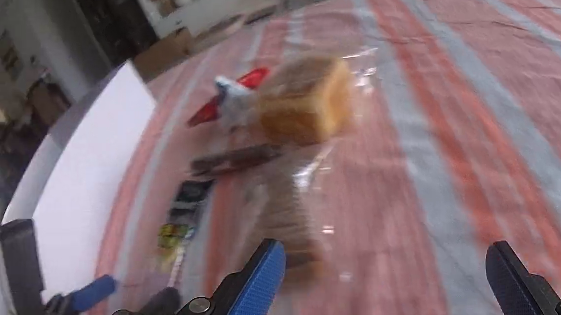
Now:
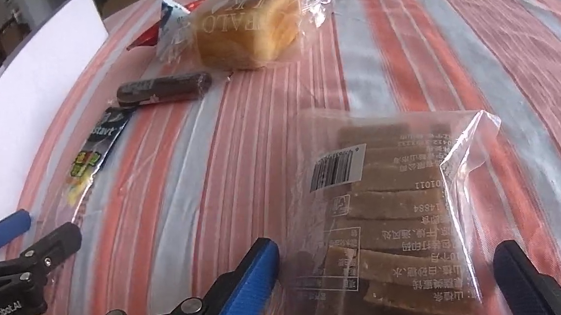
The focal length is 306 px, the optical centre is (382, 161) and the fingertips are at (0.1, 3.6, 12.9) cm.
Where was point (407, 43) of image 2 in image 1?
[446, 104]
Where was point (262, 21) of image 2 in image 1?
[320, 104]
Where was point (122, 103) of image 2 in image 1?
[196, 177]
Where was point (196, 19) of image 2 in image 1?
[259, 103]
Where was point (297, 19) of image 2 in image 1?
[350, 96]
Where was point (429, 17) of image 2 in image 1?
[460, 73]
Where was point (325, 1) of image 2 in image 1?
[369, 73]
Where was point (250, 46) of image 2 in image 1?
[313, 125]
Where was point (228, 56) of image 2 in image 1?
[294, 133]
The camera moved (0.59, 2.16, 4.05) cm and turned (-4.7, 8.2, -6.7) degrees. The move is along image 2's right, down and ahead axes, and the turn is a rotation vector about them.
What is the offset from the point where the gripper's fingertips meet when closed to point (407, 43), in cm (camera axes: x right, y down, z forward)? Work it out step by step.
Match in image 1: (446, 104)
Lens distortion: too large to triangulate
Depth ≈ 20.5 cm
Right of the camera ≈ 1.8 cm
Down from the camera ≈ -8.3 cm
From the fingertips = (right, down, depth) − fingertips = (1.8, -8.3, 20.5) − (0.1, 3.6, 12.9) = (1.7, -11.9, 7.6) cm
Between the fingers? no
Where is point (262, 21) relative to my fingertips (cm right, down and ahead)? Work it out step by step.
Match in image 1: (320, 104)
Lens distortion: too large to triangulate
Depth ≈ 16.6 cm
Right of the camera ≈ -7.5 cm
Down from the camera ≈ -8.7 cm
From the fingertips = (right, down, depth) − fingertips = (-7.5, -8.7, 16.6) − (0.1, 3.6, 12.9) = (-7.6, -12.3, 3.7) cm
Between the fingers? no
